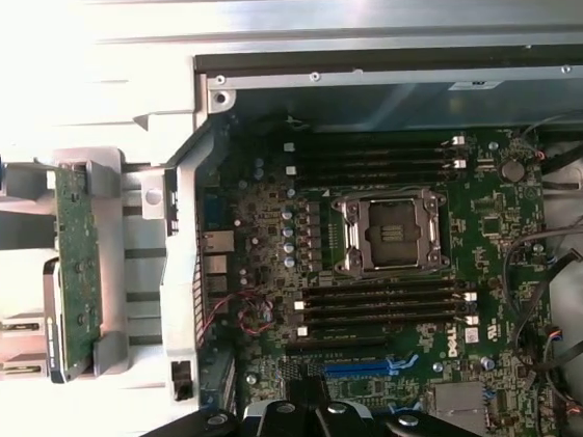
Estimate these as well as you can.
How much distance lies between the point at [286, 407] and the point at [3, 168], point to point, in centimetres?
Estimated: 33.4 cm.
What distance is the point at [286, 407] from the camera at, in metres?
About 0.106 m.
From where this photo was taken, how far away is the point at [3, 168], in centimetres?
Approximately 32.7 cm.
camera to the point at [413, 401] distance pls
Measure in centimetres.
It's roughly 36.2 cm from the lens.
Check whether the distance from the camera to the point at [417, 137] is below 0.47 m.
yes
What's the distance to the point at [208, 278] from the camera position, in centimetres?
The point at [208, 278] sits about 33.8 cm away.
